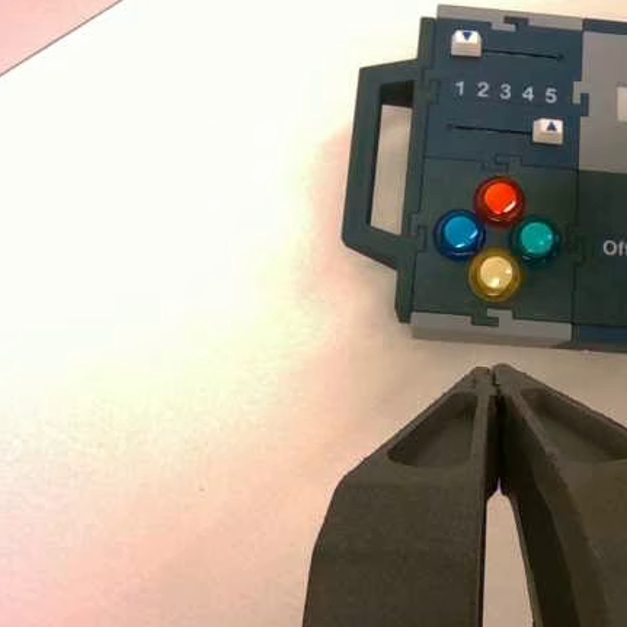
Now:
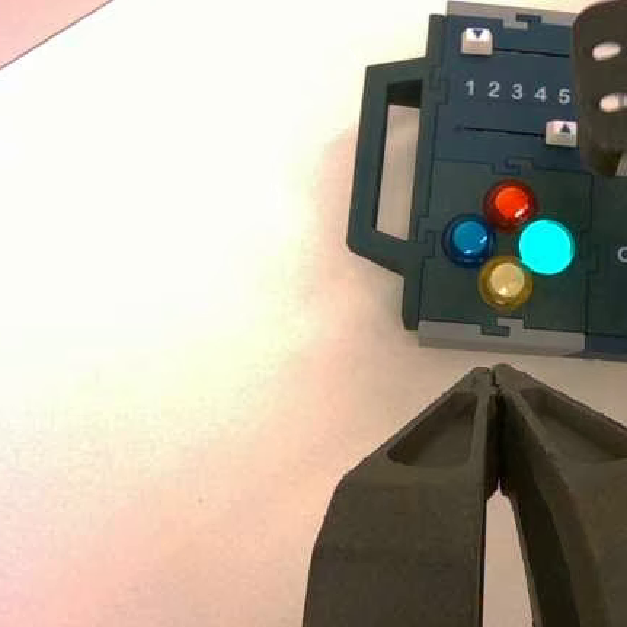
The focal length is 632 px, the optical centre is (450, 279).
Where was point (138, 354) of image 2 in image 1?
[140, 348]
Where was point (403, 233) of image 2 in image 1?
[396, 228]
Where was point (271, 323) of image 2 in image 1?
[268, 318]
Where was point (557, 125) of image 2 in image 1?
[544, 124]
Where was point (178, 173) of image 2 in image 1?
[177, 173]
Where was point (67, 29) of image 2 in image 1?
[68, 34]
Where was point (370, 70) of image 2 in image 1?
[363, 71]
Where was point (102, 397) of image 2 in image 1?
[105, 391]
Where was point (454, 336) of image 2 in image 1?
[445, 327]
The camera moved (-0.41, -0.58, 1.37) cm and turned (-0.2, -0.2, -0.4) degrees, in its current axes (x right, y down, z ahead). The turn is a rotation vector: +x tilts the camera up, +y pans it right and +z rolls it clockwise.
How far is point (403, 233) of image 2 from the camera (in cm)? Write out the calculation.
Same point in image 1: (396, 228)
Lens distortion: small
Corrected for the turn = (396, 228) rotated by (0.2, 0.2, 0.4) degrees = (399, 225)
Parallax in y = 225 − 233 = -8 px, too small to triangulate
Depth ≈ 45.9 cm
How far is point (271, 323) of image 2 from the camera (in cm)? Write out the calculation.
Same point in image 1: (268, 318)
Lens distortion: small
Corrected for the turn = (268, 318) rotated by (0.2, 0.2, 0.4) degrees = (270, 314)
Parallax in y = 314 − 323 = -9 px, too small to triangulate
Depth ≈ 45.4 cm
